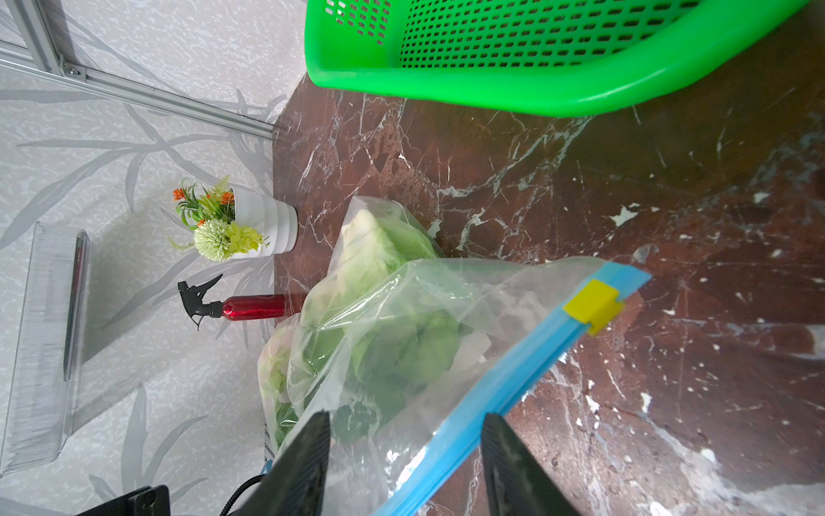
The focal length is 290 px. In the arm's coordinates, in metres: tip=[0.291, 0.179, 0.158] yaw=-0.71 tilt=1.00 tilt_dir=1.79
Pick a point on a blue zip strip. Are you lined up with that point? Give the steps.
Blue zip strip: at (491, 400)
Where the gripper would land if it went straight down: (584, 355)
Offset right in the picture ≈ 0.012 m (measured in the arm's xy plane; from this camera angle, the point appears left of the landing spot)
Offset up in the picture ≈ 0.004 m
Picture right, in the arm's axes = (cos(yaw), sin(yaw)) = (cos(-0.71), sin(-0.71)) = (0.758, -0.652)
Picture up, in the arm's axes = (-sin(yaw), cos(yaw)) = (0.652, 0.758)
Move = offset right * picture right + offset up * picture up = 0.012 * (0.758, -0.652) + 0.004 * (0.652, 0.758) = (0.012, -0.005) m
Target = tip + move = (0.291, 0.179) + (0.012, -0.005) = (0.303, 0.174) m
Distance to move = sqrt(0.012^2 + (-0.005)^2) = 0.013 m
Lined up (within 0.02 m)? 0.013 < 0.02, so yes
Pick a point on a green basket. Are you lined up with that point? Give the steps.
Green basket: at (465, 36)
Where the gripper would land if it went straight down: (584, 355)
Offset right in the picture ≈ -0.085 m
Offset up in the picture ≈ 0.251 m
Picture right, in the arm's axes = (cos(yaw), sin(yaw)) = (cos(-0.71), sin(-0.71)) = (0.758, -0.652)
Picture up, in the arm's axes = (-sin(yaw), cos(yaw)) = (0.652, 0.758)
Move = offset right * picture right + offset up * picture up = -0.085 * (0.758, -0.652) + 0.251 * (0.652, 0.758) = (0.099, 0.246) m
Target = tip + move = (0.291, 0.179) + (0.099, 0.246) = (0.390, 0.425) m
Distance to move = sqrt(0.099^2 + 0.246^2) = 0.265 m
Lined up (within 0.02 m)? 0.265 >= 0.02, so no
